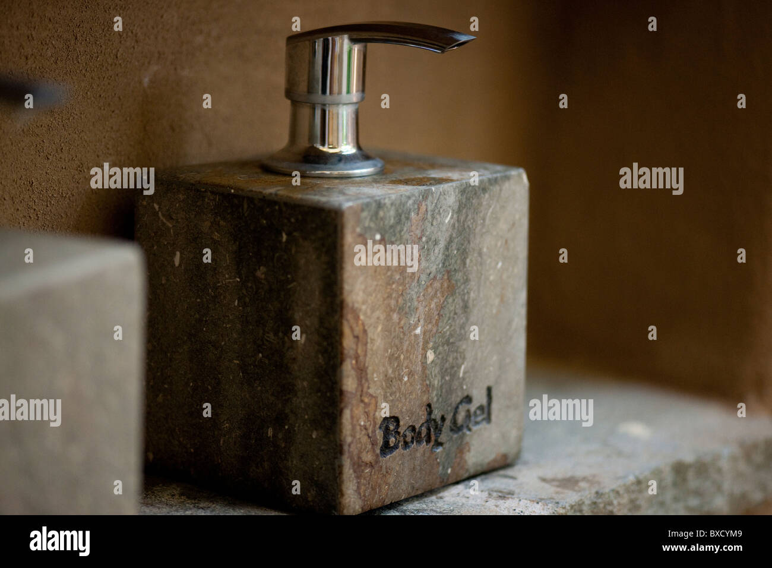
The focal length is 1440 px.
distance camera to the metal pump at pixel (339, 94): 42.9 cm
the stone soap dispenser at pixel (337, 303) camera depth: 39.5 cm
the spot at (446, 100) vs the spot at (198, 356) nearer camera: the spot at (198, 356)
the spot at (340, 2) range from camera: 50.8 cm
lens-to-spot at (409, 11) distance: 53.4 cm
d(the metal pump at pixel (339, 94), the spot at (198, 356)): 8.8 cm
